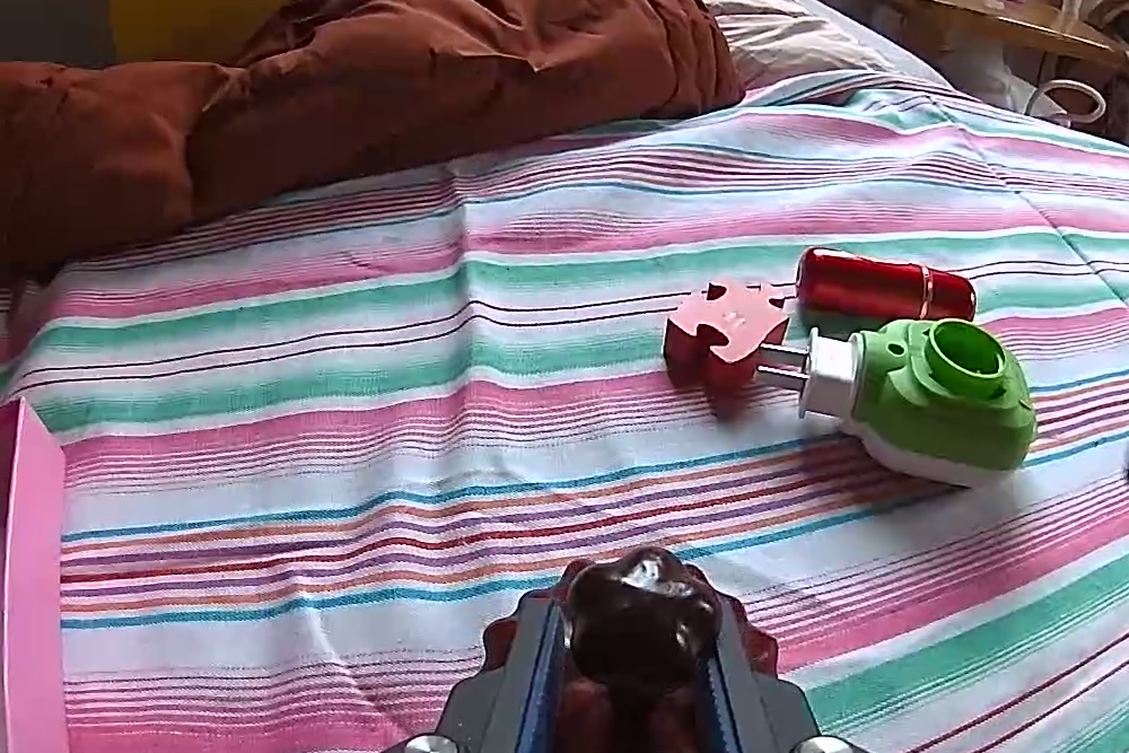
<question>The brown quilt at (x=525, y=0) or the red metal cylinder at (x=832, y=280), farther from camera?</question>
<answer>the brown quilt</answer>
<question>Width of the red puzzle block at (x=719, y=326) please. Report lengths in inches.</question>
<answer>1.5 in</answer>
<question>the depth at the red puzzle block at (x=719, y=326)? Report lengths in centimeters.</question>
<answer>23.0 cm</answer>
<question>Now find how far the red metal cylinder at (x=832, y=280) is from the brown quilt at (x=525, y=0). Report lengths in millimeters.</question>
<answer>251 mm</answer>
